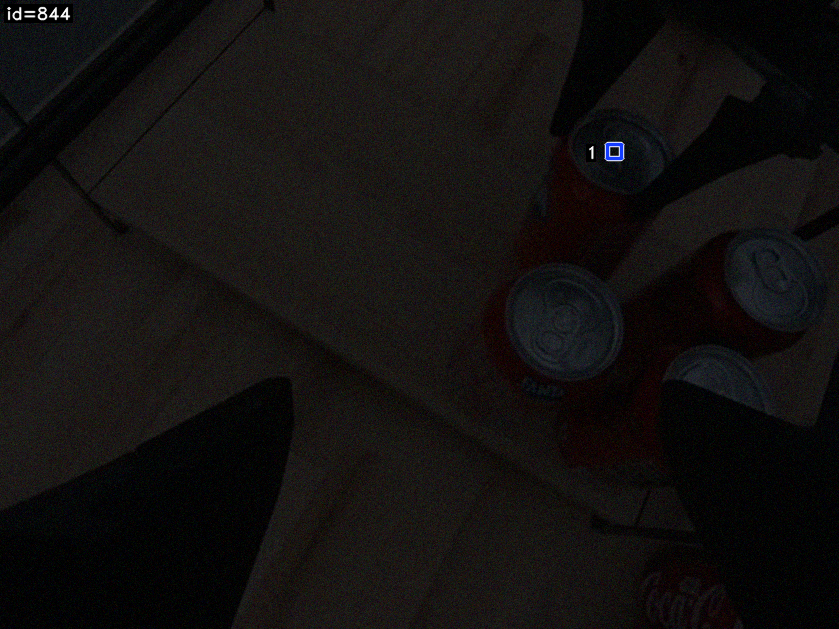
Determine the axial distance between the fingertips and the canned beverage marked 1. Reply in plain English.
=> The forward offset of the canned beverage marked 1 from the gripper's fingertips along the gripper's pointing direction is 20.8 centimeters.
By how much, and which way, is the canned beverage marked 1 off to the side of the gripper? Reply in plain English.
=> The left/right displacement of the canned beverage marked 1 relative to the tool tip is 8.3 centimeters to the right.
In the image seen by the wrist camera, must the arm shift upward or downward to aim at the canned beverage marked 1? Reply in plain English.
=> Going by the hand-eye camera, the hand must shift toward the canned beverage marked 1 up.
